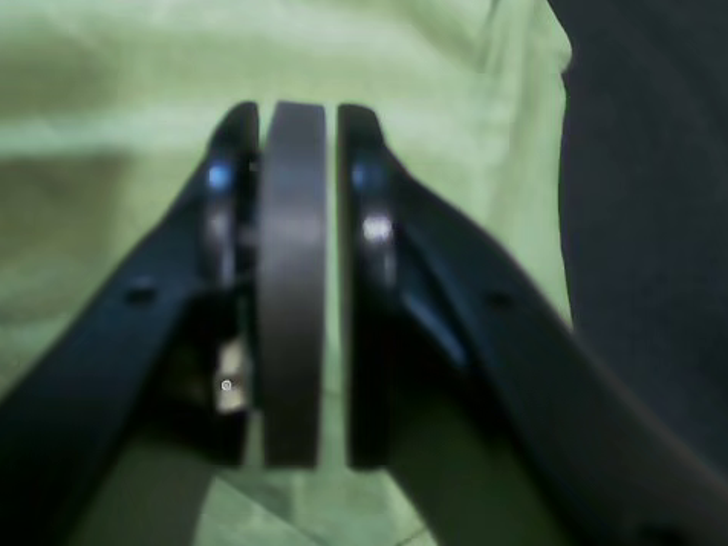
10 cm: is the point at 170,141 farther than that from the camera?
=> yes
